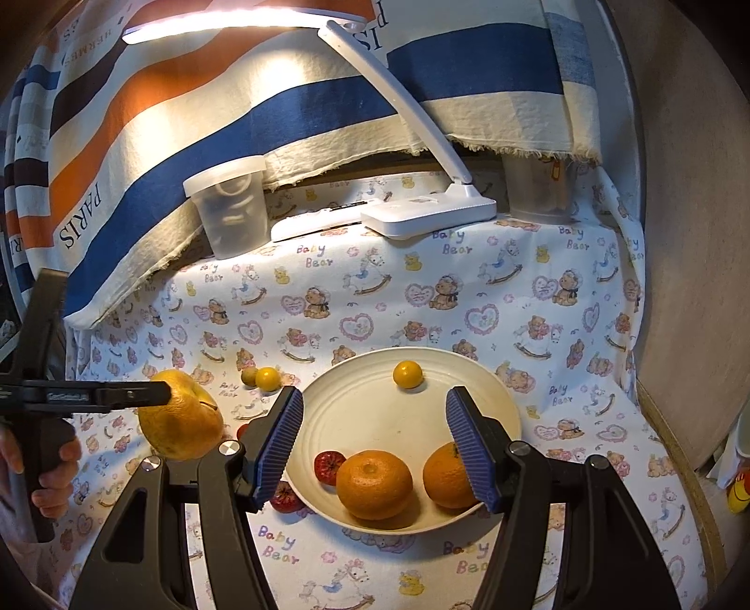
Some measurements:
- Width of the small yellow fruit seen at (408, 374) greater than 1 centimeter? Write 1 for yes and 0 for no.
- 1
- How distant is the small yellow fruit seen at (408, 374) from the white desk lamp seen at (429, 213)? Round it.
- 15 centimeters.
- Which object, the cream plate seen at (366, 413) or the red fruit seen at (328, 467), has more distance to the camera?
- The cream plate.
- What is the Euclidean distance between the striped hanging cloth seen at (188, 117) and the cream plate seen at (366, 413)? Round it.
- 42 centimeters.
